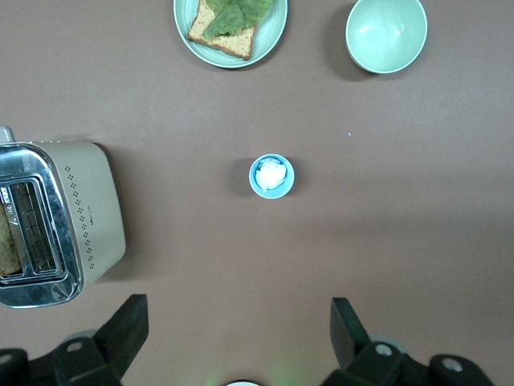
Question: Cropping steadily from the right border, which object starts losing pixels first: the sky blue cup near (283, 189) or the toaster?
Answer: the sky blue cup

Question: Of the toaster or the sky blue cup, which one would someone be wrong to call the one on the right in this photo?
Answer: the toaster

